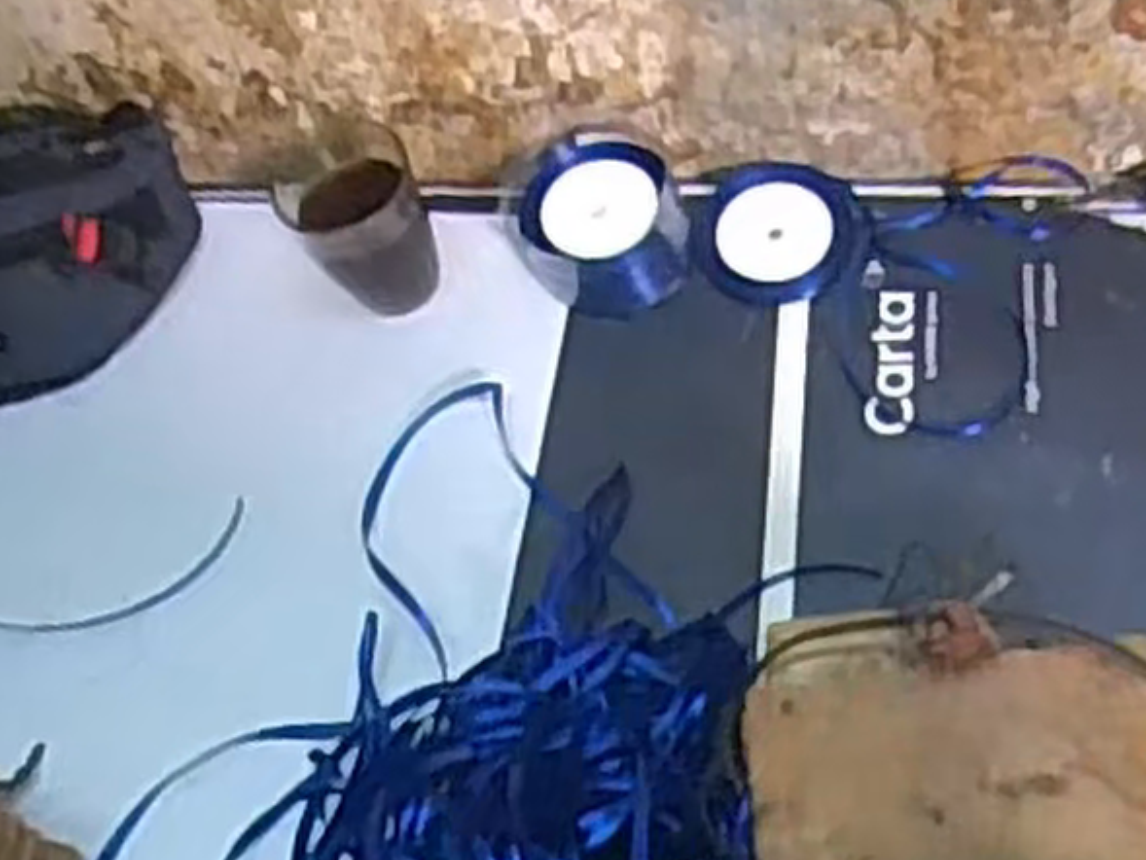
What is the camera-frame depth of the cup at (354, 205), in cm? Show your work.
Opposite edges: (309, 139), (430, 301)
True size across the view ≈ 10.1 cm
Size in the image = √((430 - 309)² + (301 - 139)²) = 202 px
Focal length ≈ 1550 px
Distance from the camera = focal length · true size / size in the image = 1550 · 10.1 / 202 = 77.5 cm
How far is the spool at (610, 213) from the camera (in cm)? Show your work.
Opposite edges: (600, 130), (600, 317)
True size across the view ≈ 9.5 cm
Size in the image = 317 - 130 = 187 px
Distance from the camera = focal length · true size / size in the image = 1550 · 9.5 / 187 = 78.7 cm
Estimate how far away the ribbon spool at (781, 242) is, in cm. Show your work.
Opposite edges: (696, 233), (868, 233)
True size across the view ≈ 9.0 cm
Size in the image = 868 - 696 = 172 px
Distance from the camera = focal length · true size / size in the image = 1550 · 9.0 / 172 = 81.1 cm
